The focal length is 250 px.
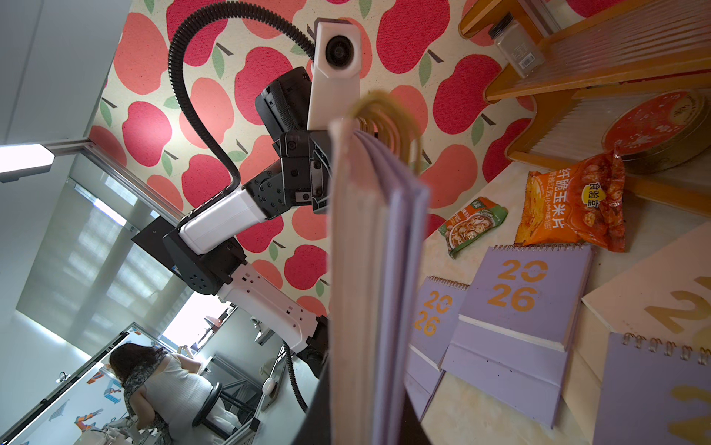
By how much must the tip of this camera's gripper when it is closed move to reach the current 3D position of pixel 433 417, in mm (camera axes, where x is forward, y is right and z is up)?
(262, 109, -221)

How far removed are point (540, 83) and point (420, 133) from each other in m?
0.298

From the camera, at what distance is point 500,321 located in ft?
1.145

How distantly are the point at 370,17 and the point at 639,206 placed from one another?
1.990 feet

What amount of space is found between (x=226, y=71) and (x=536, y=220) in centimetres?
77.6

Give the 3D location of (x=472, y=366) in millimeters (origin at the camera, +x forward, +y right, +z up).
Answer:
(345, 160, -196)

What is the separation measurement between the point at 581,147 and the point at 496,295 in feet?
1.033

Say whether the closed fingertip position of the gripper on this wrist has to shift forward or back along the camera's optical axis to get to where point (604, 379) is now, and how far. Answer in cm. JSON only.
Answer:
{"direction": "forward", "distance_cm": 13.3}

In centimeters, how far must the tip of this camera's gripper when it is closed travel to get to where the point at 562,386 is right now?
29.9

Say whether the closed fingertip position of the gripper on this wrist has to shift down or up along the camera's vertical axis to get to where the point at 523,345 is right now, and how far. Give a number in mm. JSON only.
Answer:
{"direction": "down", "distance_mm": 101}

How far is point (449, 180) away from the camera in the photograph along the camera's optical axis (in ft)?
2.354

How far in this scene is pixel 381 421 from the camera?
63 millimetres

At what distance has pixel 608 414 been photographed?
0.704ft

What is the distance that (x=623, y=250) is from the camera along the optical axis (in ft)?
0.982

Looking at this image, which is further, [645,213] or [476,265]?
[476,265]

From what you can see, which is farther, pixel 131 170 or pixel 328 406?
pixel 131 170

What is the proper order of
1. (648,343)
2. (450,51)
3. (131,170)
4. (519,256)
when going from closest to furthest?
(648,343) → (519,256) → (450,51) → (131,170)

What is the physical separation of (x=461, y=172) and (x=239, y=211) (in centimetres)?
59.4

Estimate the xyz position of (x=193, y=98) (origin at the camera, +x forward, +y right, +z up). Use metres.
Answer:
(0.691, -0.456, 0.303)

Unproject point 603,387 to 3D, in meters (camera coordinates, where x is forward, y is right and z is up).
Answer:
(0.225, 0.223, -0.146)

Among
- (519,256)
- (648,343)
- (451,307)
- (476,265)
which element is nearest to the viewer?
(648,343)

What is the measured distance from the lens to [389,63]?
62.2cm

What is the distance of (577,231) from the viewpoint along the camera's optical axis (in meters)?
0.331

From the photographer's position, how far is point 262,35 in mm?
620

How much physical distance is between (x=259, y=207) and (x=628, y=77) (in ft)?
1.448

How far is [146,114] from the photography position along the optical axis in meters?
0.728
